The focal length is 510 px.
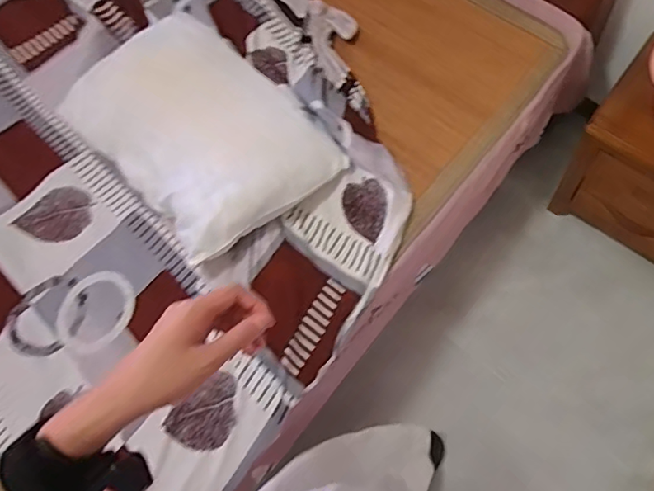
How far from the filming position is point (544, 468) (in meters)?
1.39

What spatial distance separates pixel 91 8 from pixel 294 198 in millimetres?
858

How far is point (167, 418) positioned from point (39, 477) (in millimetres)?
637

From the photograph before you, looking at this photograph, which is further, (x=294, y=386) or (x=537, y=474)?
(x=537, y=474)

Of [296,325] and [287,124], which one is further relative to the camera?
[287,124]

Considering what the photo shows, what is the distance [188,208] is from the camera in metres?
1.08

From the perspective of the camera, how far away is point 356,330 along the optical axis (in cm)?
116.4

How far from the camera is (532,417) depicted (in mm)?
1446

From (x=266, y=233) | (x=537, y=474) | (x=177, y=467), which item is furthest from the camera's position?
(x=537, y=474)

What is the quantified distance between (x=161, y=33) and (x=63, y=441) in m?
1.15

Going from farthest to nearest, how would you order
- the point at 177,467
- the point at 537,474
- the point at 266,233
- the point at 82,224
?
the point at 537,474 > the point at 82,224 > the point at 266,233 > the point at 177,467

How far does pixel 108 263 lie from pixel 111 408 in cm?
85.1

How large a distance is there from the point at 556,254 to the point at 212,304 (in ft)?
4.54

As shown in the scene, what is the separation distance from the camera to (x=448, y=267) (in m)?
1.76

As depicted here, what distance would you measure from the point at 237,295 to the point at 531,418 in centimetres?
128.1

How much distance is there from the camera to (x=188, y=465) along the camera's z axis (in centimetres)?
99.5

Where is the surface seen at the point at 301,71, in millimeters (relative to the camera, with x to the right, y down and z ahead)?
(-56, -430, 1252)

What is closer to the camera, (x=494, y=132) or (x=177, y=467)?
(x=177, y=467)

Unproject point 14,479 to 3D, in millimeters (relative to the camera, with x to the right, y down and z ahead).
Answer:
(-212, 161, 411)

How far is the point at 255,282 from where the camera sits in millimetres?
1084

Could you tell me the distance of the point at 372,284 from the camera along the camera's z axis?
1.07 m

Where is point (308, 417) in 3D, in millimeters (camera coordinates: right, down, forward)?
(-31, 389, 1213)

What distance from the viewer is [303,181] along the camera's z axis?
1116mm
